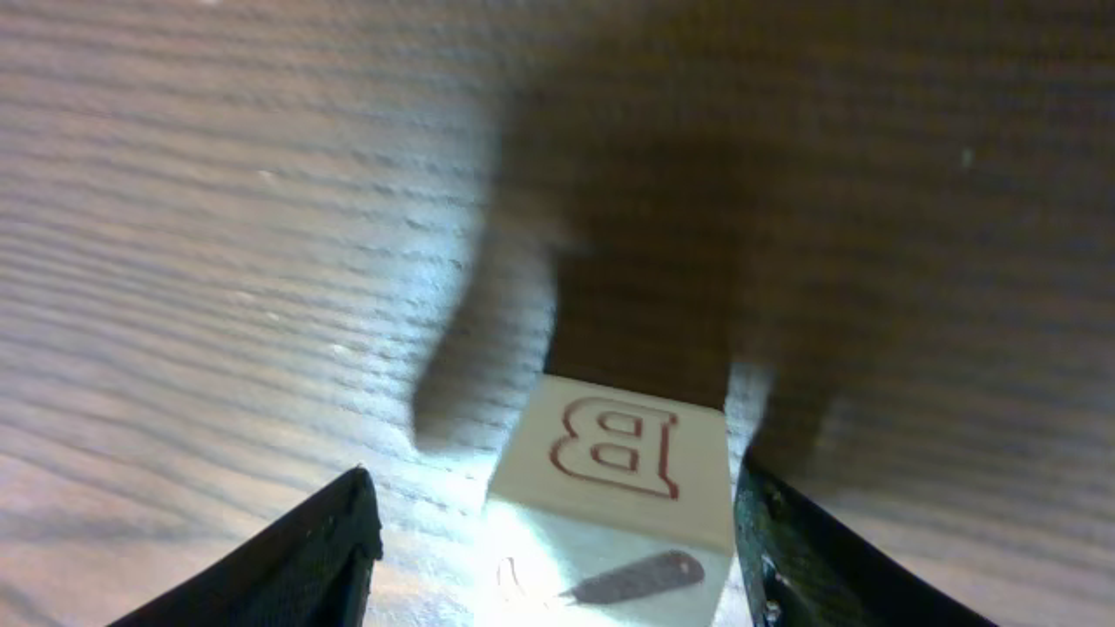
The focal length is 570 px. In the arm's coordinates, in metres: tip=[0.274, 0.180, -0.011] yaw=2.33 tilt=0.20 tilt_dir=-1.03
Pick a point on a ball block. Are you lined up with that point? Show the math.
Ball block: at (610, 539)
Going straight down, the gripper lands at: (560, 488)
Offset right in the image ≈ 0.012 m
Offset up in the image ≈ 0.018 m, ignoring height (the point only appears below the landing spot because of the viewpoint)
Image right, in the arm's axes = (cos(yaw), sin(yaw)) = (cos(2.33), sin(2.33)) = (-0.688, 0.725)
Image up, in the arm's axes = (-sin(yaw), cos(yaw)) = (-0.725, -0.688)
Move = offset right · image right + offset up · image up = 0.012 · (-0.688, 0.725) + 0.018 · (-0.725, -0.688) = (-0.021, -0.004) m
Goal = tip + move = (0.274, 0.180) + (-0.021, -0.004) = (0.253, 0.176) m
Length of the move = √((-0.021)² + (-0.004)²) = 0.021 m
Lined up (within 0.02 m)? 0.021 ≥ 0.02, so no
